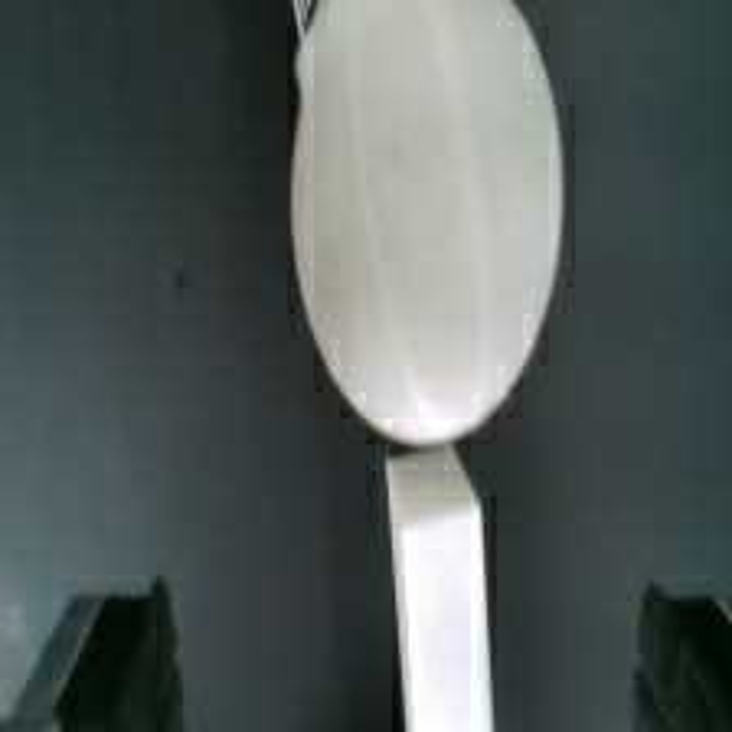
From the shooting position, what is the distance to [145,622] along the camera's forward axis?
7.5cm

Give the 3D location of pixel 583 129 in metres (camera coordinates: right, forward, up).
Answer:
(0.062, 0.152, 0.038)

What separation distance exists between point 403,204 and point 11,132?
0.11m

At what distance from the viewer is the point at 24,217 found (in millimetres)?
139

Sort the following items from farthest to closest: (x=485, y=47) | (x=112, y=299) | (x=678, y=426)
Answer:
(x=678, y=426)
(x=112, y=299)
(x=485, y=47)

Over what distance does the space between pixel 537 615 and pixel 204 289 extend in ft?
0.39

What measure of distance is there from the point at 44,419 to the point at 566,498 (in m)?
0.16

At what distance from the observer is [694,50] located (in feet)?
0.50

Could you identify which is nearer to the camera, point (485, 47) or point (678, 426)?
point (485, 47)

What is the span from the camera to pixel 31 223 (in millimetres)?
139

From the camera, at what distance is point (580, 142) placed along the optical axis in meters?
0.15

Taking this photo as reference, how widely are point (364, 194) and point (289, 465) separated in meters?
0.07

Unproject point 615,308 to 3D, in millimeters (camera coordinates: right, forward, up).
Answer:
(75, 159, 9)

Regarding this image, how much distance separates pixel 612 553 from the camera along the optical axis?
0.556ft

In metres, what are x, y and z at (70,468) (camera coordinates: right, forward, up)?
(-0.086, 0.148, -0.017)

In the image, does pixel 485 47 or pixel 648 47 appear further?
pixel 648 47

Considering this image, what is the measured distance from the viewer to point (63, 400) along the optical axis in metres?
0.15

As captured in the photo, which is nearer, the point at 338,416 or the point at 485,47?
the point at 485,47

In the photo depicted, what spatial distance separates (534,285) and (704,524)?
4.27 inches

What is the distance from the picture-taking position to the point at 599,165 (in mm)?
153

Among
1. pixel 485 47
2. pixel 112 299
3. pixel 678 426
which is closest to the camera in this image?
pixel 485 47

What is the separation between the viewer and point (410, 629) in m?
0.13

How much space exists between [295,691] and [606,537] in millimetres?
104
